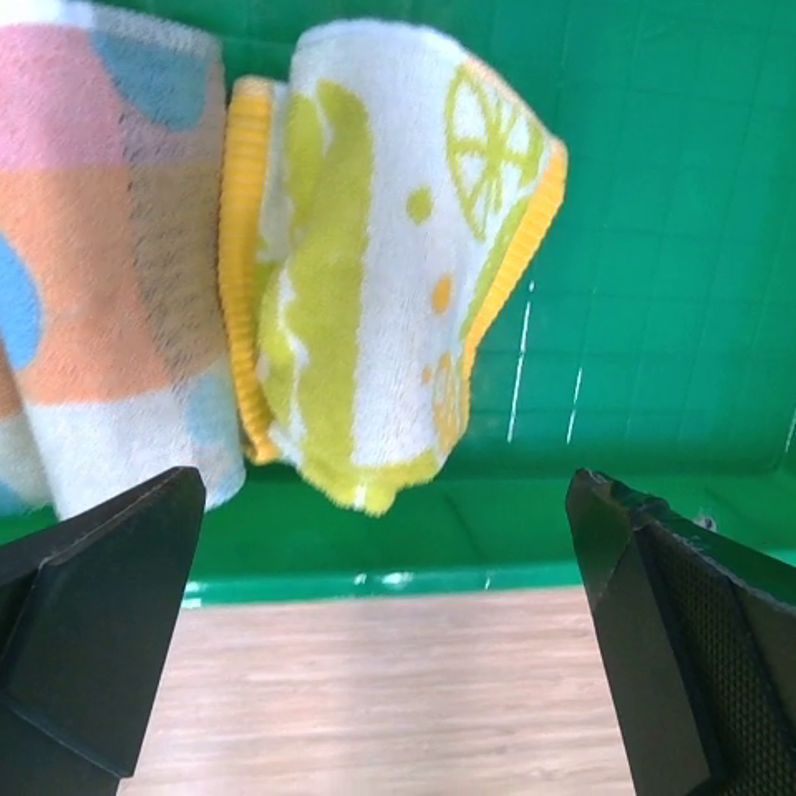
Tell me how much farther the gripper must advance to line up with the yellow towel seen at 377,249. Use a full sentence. To be level with the yellow towel seen at 377,249, the gripper must still advance 6.2 cm.
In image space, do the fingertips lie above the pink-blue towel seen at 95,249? No.
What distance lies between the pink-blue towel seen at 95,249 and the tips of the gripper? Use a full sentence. The pink-blue towel seen at 95,249 is located 9.2 cm from the end effector's fingertips.
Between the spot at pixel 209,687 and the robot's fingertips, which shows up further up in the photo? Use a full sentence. The robot's fingertips are further up in the photo.
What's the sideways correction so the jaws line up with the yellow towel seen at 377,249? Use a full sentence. Measured left/right from the fingertips, the yellow towel seen at 377,249 sits 0.2 cm left.
